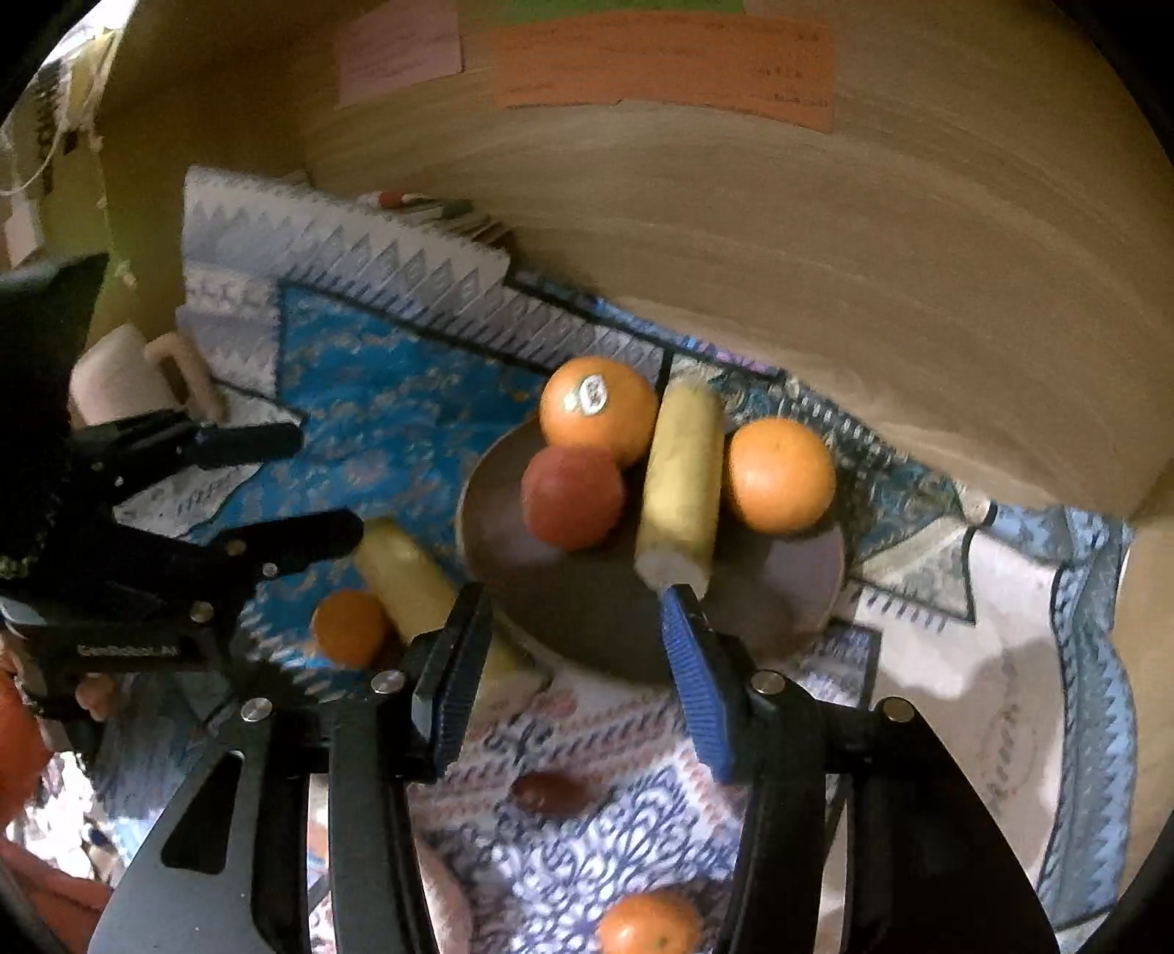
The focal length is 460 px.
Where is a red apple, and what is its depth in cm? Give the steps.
Position in the image: (573, 498)
Edges: (573, 445), (573, 551)
Apparent span = 551 - 445 = 106 px
Actual span ≈ 4.7 cm
Distance = focal length * actual span / apparent span = 460 * 4.7 / 106 = 20.4 cm
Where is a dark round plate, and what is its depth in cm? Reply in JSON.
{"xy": [588, 608], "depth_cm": 19.3}
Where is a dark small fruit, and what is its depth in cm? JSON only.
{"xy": [547, 795], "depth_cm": 13.8}
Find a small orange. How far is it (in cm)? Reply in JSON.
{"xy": [348, 627], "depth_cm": 17.4}
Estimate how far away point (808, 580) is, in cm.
19.4
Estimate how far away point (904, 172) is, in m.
0.139
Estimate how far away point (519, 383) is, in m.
0.291
